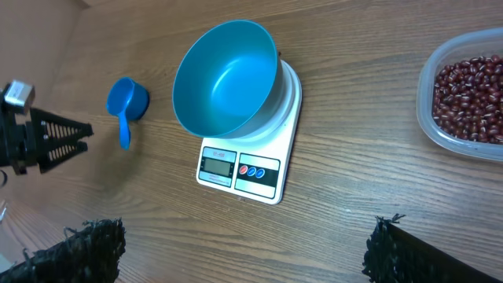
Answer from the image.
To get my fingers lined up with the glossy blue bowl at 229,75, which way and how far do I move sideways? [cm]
The left/right displacement of the glossy blue bowl at 229,75 relative to the tool tip is 3.3 centimeters to the left.
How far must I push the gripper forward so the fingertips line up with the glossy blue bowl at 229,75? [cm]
Moving straight along its axis, the tool tip reaches the level of the glossy blue bowl at 229,75 after 34.0 centimeters.
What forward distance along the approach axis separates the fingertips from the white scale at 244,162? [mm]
In the pointing direction, the distance still to close between the jaws and the white scale at 244,162 is 260 millimeters.
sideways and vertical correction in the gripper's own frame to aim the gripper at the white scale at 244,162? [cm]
Aligning the claw with the white scale at 244,162 in the end effector's frame takes 1.0 centimeters to the left and 11.6 centimeters down.
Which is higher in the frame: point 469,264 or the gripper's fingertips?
The gripper's fingertips are higher in the frame.
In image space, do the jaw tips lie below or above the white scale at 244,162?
In the image, the jaw tips are below the white scale at 244,162.
